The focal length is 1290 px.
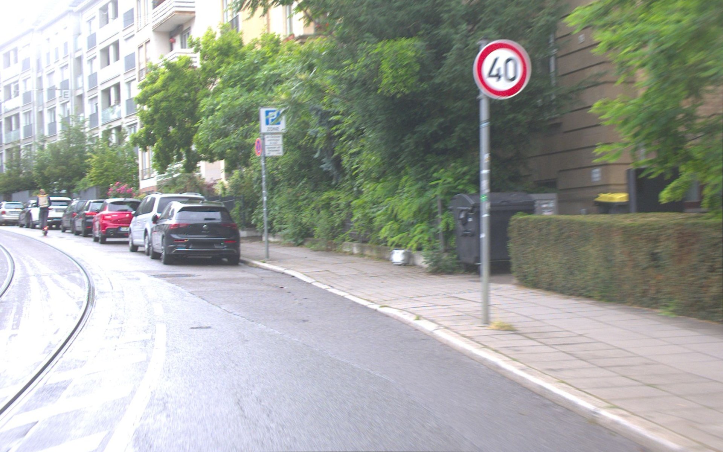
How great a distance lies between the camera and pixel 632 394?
976 cm

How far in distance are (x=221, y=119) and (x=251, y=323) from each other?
70.0 feet

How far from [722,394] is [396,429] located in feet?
8.16

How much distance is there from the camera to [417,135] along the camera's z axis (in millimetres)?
24474

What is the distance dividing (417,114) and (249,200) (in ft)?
80.0

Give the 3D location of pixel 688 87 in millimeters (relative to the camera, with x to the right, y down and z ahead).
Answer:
(3433, -1385, 13436)

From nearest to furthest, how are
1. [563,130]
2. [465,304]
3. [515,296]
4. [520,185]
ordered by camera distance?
[465,304] → [515,296] → [520,185] → [563,130]

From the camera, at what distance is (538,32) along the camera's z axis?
24391mm

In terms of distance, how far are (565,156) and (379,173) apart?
3.95 m

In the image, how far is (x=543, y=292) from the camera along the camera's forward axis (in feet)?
58.5

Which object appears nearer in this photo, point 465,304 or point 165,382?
point 165,382

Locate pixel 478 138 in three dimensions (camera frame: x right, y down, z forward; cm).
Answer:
(218, -151, 2366)

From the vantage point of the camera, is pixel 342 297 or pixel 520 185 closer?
pixel 342 297

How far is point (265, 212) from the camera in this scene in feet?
141

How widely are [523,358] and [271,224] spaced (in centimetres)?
2745

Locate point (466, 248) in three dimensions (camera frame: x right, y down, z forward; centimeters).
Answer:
(194, 49, 2328)

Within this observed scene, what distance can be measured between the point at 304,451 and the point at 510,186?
16.5 m

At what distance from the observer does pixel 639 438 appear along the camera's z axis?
312 inches

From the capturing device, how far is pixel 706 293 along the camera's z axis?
511 inches

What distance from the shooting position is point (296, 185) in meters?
36.2

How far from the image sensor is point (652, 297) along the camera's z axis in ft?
46.8

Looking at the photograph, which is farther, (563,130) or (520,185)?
(563,130)

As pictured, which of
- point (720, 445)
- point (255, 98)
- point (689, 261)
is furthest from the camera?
point (255, 98)
